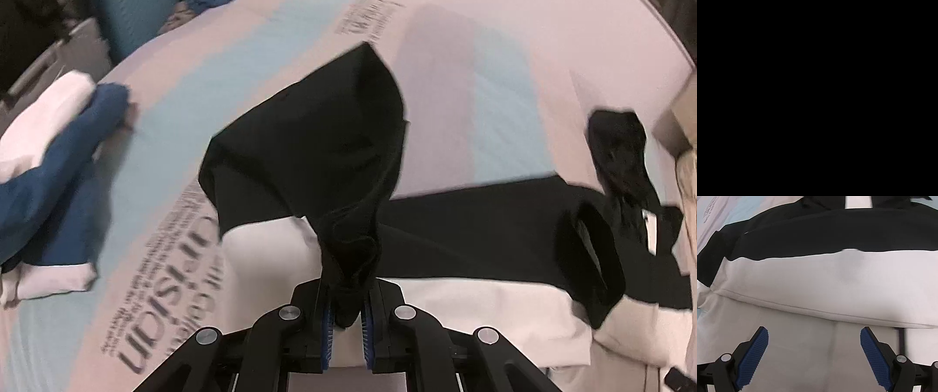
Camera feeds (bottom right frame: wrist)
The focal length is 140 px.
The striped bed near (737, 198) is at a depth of 440 millimeters.
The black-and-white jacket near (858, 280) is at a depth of 180 millimeters.
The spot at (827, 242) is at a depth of 219 millimeters.
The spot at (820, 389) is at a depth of 155 millimeters.
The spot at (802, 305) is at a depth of 183 millimeters.
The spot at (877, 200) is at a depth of 226 millimeters.
